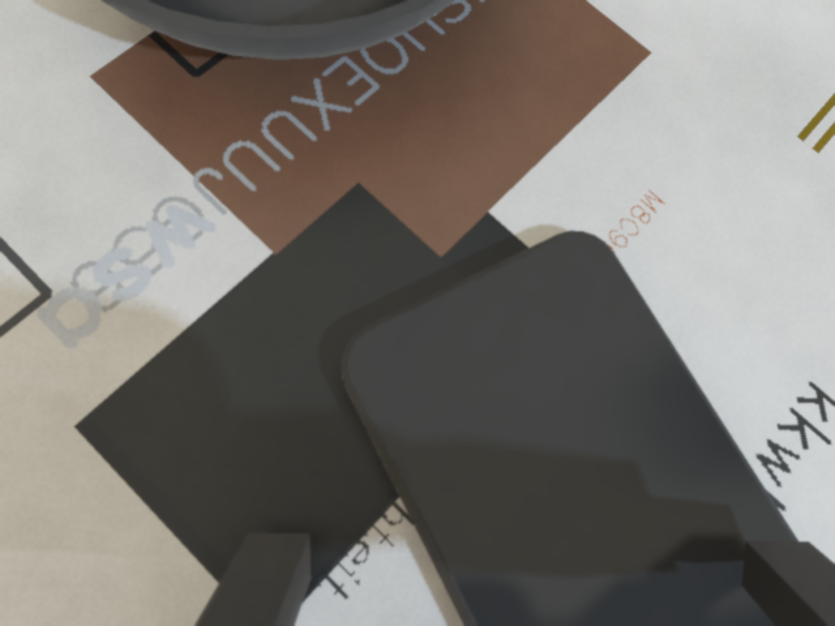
fingertips to the point at x=163, y=361 (inches; count right and down and forward as positive): [-3, -1, 1]
end effector advance needed to reach the point at x=587, y=320 (inches): 1
end effector lateral offset to the point at x=732, y=325 (inches; use signs: + is right): 2
fingertips → the phone @ x=560, y=449 (inches): 1
